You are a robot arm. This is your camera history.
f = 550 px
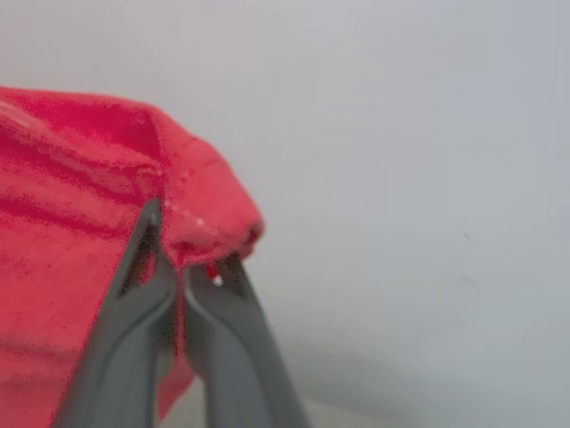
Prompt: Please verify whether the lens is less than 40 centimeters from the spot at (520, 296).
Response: No

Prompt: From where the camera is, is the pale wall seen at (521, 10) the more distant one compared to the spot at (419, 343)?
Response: No

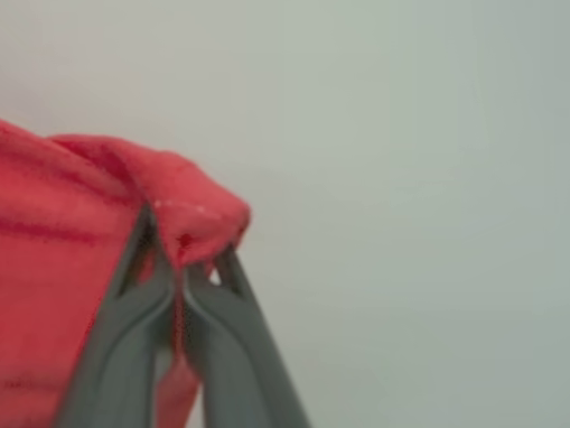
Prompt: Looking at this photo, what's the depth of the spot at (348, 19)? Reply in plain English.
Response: The camera sees the spot at (348, 19) at a depth of 23.4 centimeters.

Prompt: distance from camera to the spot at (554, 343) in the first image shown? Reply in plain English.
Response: The depth of the spot at (554, 343) in the first image shown is 60.8 centimeters.

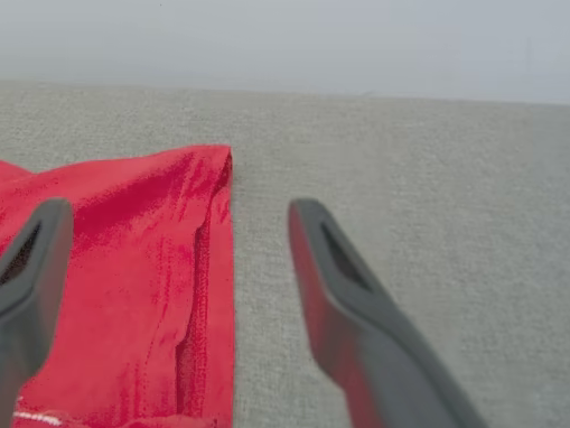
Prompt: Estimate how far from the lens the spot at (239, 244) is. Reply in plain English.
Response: Looking through the camera, the spot at (239, 244) is about 28.5 centimeters away.

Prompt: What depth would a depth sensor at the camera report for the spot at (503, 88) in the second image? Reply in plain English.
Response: The spot at (503, 88) in the second image has a depth from the camera of 23.8 centimeters.

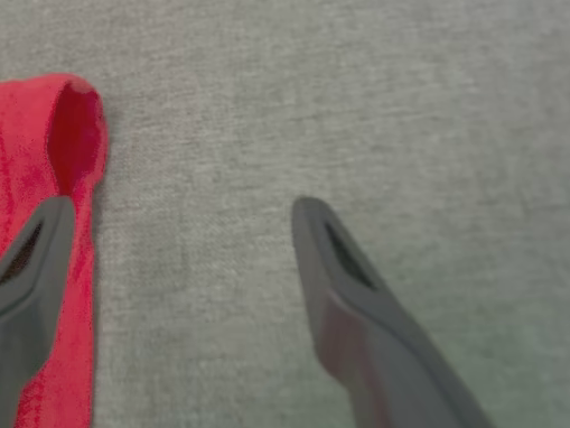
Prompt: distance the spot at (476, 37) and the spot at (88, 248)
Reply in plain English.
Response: The real-world distance between the spot at (476, 37) and the spot at (88, 248) is approximately 11.0 centimeters.

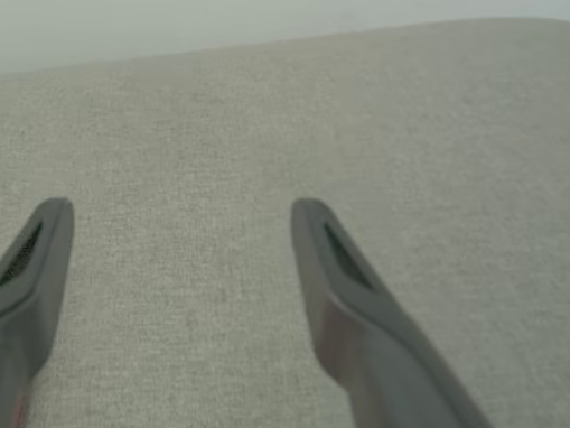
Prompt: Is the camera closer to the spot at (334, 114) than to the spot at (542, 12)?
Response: Yes

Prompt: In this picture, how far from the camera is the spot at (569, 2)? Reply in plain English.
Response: From the viewpoint of this photo, the spot at (569, 2) is 67.5 centimeters away.

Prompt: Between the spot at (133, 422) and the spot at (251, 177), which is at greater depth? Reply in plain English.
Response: When the spot at (133, 422) and the spot at (251, 177) are compared by camera distance, the farther is the spot at (251, 177).

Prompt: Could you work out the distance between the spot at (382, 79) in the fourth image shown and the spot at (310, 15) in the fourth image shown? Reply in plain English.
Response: The segment joining the spot at (382, 79) in the fourth image shown and the spot at (310, 15) in the fourth image shown has a length of 2.8 centimeters.

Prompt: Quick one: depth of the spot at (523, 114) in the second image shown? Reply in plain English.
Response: The image puts the spot at (523, 114) in the second image shown at a depth of 23.8 centimeters.

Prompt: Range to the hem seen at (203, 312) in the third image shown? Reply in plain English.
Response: The camera depth at the hem seen at (203, 312) in the third image shown is 24.8 centimeters.

